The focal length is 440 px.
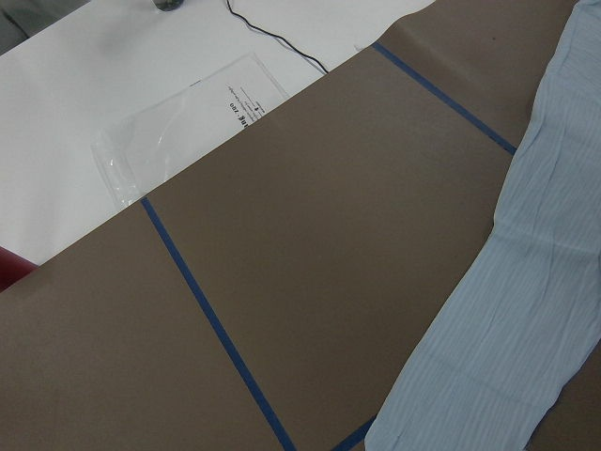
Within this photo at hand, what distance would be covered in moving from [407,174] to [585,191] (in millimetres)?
194

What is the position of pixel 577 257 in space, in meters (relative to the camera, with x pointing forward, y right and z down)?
(0.450, 0.285, 0.031)

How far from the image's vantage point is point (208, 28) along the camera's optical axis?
0.892m

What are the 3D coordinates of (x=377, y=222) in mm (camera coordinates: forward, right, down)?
(514, 91, -7)

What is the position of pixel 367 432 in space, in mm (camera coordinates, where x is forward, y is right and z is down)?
(418, 64, 196)

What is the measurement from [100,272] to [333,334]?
1.016 feet

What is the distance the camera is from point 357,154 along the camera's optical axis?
56.2cm

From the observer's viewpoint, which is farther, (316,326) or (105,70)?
(105,70)

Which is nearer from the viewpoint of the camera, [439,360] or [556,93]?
[439,360]

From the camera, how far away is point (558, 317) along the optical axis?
429mm

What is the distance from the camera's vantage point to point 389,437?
410mm

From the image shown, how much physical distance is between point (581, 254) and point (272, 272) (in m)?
0.330

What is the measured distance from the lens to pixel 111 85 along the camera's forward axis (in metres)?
0.870

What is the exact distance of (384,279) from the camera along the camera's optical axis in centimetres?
48.2

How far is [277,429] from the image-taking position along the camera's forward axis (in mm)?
434

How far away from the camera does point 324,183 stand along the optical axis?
1.811 ft

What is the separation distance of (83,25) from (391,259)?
0.910 meters

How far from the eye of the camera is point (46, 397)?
494 millimetres

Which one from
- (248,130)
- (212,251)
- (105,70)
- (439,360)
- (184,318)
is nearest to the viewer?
(439,360)

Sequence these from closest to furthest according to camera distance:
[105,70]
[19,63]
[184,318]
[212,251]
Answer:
[184,318] < [212,251] < [105,70] < [19,63]

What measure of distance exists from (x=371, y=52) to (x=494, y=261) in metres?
0.353

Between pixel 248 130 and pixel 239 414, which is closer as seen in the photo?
pixel 239 414

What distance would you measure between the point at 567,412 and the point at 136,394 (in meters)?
0.430
